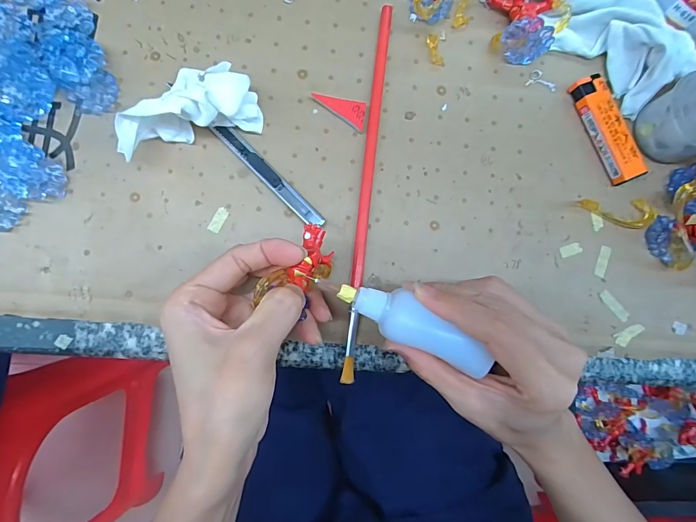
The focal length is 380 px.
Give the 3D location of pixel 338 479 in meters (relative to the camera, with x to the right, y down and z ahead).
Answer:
(-0.009, 0.225, 0.387)

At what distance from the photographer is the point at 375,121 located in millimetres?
260

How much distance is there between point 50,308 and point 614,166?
38.9 cm

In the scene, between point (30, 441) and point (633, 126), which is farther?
point (30, 441)

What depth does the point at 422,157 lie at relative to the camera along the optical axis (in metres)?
0.265

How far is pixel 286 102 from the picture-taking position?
0.858ft

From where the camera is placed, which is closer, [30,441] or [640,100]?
[640,100]

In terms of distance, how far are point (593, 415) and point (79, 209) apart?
59.1cm

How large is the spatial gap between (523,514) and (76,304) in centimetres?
43.9

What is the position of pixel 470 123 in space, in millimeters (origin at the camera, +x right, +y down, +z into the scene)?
(88, -99, 271)

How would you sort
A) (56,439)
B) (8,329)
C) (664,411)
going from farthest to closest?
(56,439), (664,411), (8,329)

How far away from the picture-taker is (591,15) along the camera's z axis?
278 mm

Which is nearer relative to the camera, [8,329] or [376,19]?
[8,329]

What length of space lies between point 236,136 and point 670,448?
65.5cm

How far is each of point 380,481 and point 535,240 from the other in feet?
0.903

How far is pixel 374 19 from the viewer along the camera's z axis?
0.274 m

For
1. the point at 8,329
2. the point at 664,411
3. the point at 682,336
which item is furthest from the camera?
the point at 664,411

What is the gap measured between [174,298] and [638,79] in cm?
34.9

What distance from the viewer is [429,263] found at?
0.840 ft

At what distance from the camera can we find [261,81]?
10.29 inches

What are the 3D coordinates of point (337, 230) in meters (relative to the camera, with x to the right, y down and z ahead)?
(-0.007, -0.021, 0.255)

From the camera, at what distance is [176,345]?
0.611ft

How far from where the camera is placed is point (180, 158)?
0.251m
